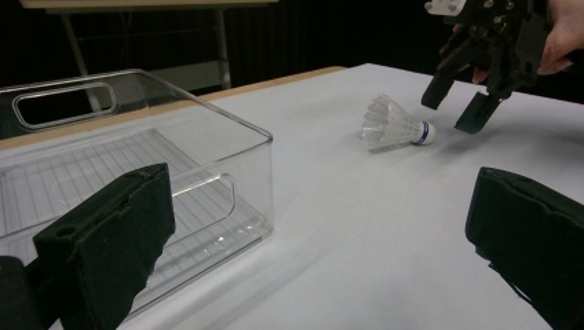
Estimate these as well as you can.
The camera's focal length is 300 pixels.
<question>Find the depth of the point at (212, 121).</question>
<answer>Estimated at 240 mm.</answer>
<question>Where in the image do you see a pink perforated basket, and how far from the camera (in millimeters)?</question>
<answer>The camera can't see the pink perforated basket from here.</answer>
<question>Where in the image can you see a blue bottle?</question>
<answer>I don't see any blue bottle in this image.</answer>
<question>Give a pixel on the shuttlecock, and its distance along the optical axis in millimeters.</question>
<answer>(391, 124), 318 mm</answer>
